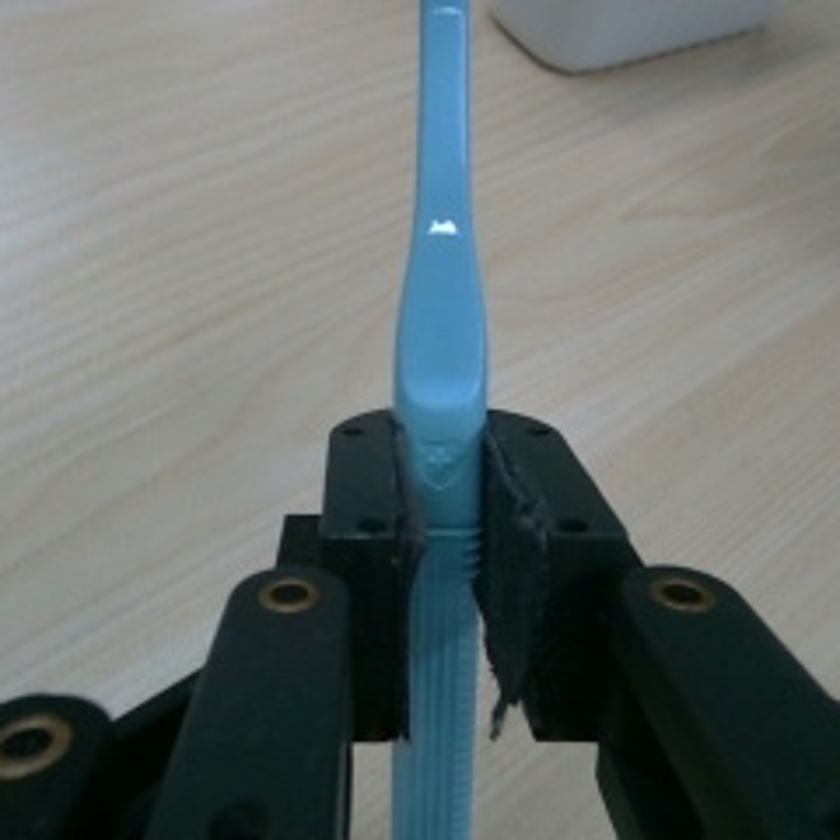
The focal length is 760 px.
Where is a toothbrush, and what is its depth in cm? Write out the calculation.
Position in the image: (442, 309)
Endpoints: (396, 419), (484, 420)
Apparent size = √((484 - 396)² + (420 - 419)²) = 88 px
Real size ≈ 1.0 cm
Distance from the camera = focal length × real size / apparent size = 760 × 1.0 / 88 = 8.6 cm
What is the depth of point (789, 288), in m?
0.279
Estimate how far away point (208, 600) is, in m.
0.190
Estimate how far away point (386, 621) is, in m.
0.074
